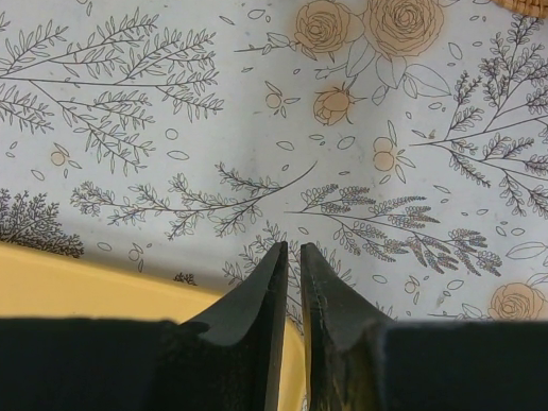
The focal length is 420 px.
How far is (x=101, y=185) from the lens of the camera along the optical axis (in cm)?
22.2

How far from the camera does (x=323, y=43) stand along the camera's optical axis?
0.21 m

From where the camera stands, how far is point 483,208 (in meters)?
0.21

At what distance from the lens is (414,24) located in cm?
20.2

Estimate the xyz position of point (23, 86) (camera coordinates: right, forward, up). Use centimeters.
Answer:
(-13.0, 22.0, 6.2)

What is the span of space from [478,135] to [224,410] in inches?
7.82

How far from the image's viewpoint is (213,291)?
0.22m

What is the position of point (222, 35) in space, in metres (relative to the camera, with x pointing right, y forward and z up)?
(-0.026, 0.210, 0.086)

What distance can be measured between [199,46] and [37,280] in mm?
151

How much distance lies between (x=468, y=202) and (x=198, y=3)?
0.559 feet

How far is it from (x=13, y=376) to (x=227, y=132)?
18.9 cm

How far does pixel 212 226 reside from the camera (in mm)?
219

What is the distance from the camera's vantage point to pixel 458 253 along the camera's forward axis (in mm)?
211

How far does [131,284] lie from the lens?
0.732 ft

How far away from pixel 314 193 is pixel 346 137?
3.3 cm

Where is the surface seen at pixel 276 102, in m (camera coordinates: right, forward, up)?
(0.002, 0.211, 0.052)

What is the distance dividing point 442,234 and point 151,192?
0.15 meters

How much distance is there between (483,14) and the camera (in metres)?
0.20
